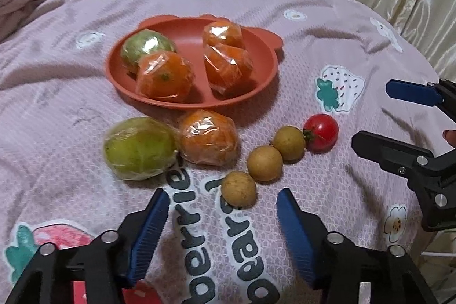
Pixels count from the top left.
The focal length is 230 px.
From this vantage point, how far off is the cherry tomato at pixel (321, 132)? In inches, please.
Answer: approx. 6.3in
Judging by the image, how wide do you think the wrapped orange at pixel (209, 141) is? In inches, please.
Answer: approx. 1.6in
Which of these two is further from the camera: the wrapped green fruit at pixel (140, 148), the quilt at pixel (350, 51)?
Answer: the quilt
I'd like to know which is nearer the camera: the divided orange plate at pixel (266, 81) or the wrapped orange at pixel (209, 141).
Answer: the wrapped orange
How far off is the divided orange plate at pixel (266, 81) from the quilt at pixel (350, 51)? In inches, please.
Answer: approx. 6.9in
